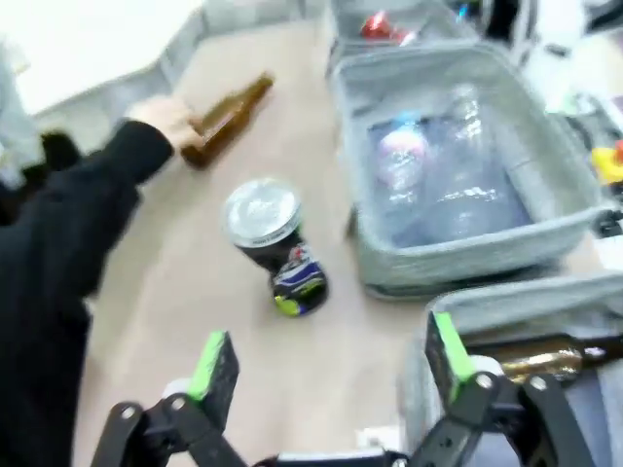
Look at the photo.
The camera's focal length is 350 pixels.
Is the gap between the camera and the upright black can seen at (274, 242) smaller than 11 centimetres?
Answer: no
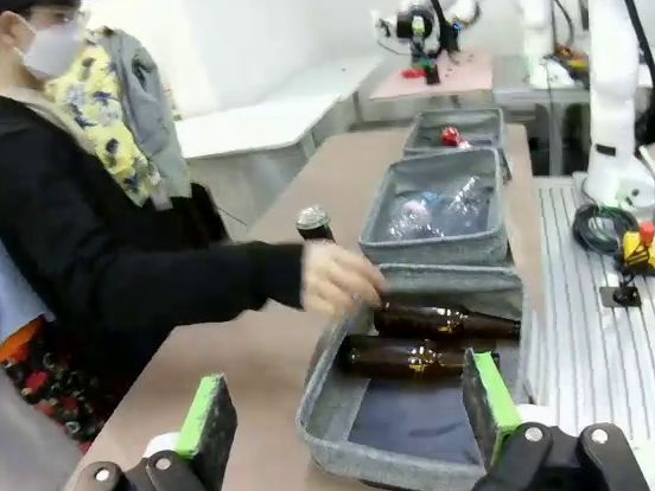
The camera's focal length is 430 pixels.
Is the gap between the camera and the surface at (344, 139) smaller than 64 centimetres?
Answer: no
